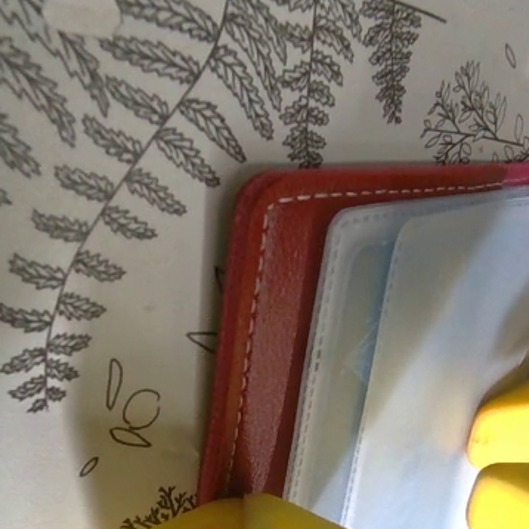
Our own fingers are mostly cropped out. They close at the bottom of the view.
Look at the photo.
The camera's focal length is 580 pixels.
Q: I need the approach-axis distance from the fingertips to the wallet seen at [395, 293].
A: 1.7 centimetres
Q: Quick one: in the hand's frame, is the soft red card holder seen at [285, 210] up or down from the tool line, and how far?
A: Up: 5.2 centimetres
Q: Is the gripper currently to the right of the wallet, so that it must move left?
A: Nope
Q: In the tool frame, what's the up-or-down component of the offset to the wallet from the tool axis?
A: Up: 3.4 centimetres
Q: How far must I translate sideways so my jaws align with the soft red card holder?
A: Right: 0.5 centimetres
